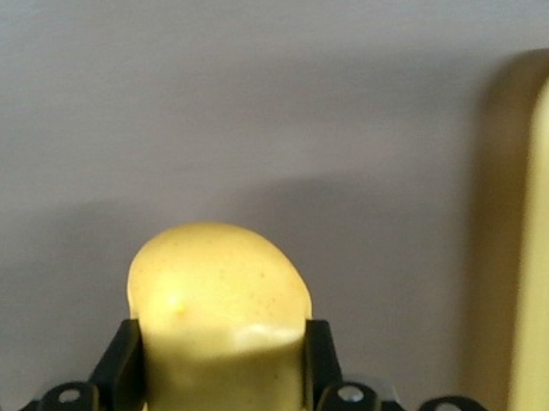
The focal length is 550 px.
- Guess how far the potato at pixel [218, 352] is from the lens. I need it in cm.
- 14.3 cm
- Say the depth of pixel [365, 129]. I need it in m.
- 0.247 m
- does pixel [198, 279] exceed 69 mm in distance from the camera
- yes
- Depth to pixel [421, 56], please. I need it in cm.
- 24.1 cm
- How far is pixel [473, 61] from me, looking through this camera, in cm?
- 24.5 cm
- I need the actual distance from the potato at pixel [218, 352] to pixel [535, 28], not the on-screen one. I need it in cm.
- 20.5 cm
